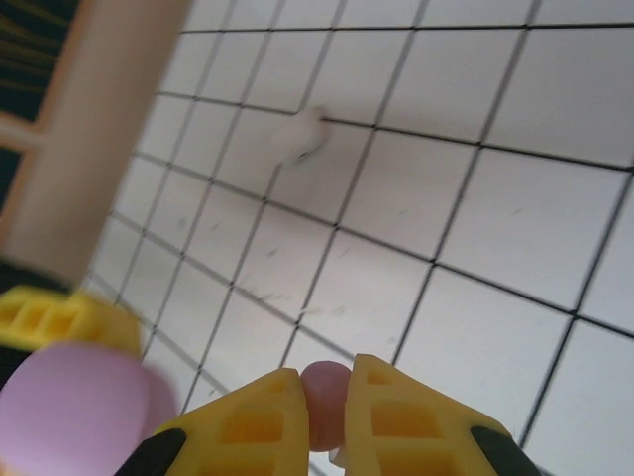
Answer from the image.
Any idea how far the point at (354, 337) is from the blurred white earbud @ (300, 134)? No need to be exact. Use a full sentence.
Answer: A string stretched from the point at (354, 337) to the blurred white earbud @ (300, 134) would measure 204 mm.
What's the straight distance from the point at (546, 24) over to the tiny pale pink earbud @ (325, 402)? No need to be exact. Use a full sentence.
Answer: The straight-line distance between the point at (546, 24) and the tiny pale pink earbud @ (325, 402) is 346 mm.
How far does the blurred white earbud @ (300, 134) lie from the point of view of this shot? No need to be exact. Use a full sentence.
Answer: Looking through the camera, the blurred white earbud @ (300, 134) is about 393 mm away.
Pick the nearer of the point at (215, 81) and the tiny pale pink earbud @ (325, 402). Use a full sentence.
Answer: Comparing how far the point at (215, 81) and the tiny pale pink earbud @ (325, 402) are from the camera, the nearer is the tiny pale pink earbud @ (325, 402).
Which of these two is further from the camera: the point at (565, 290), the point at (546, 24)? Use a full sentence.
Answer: From the camera's viewpoint, the farther of the point at (565, 290) and the point at (546, 24) is the point at (546, 24).
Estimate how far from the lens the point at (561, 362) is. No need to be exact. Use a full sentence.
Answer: In this image, the depth of the point at (561, 362) is roughly 251 mm.
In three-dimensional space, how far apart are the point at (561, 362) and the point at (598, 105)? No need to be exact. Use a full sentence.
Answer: Measured in 3D, the distance from the point at (561, 362) to the point at (598, 105) is 177 mm.
